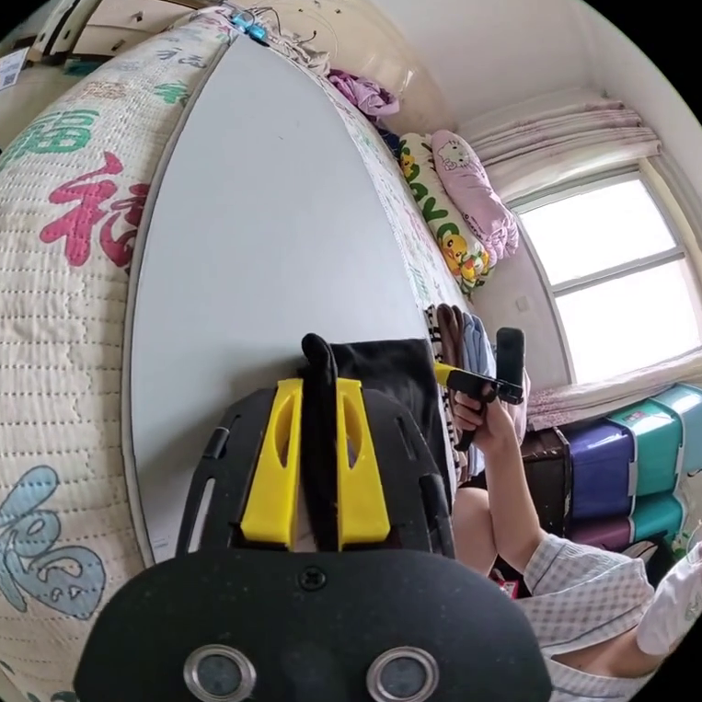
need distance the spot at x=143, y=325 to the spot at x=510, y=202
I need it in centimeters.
263.3 cm
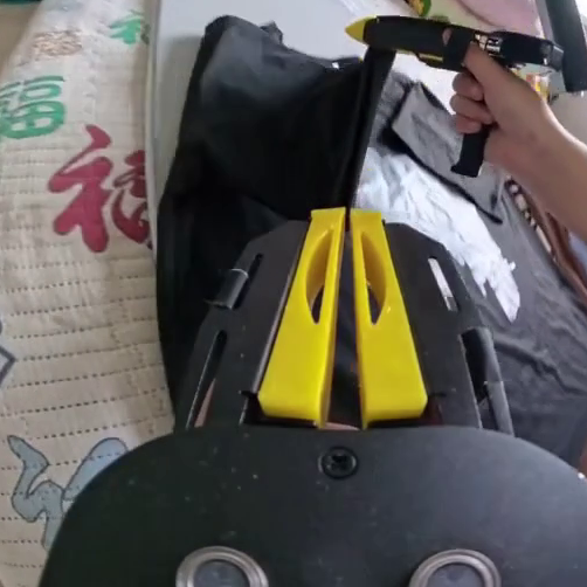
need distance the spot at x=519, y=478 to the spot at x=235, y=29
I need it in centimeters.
44.8 cm
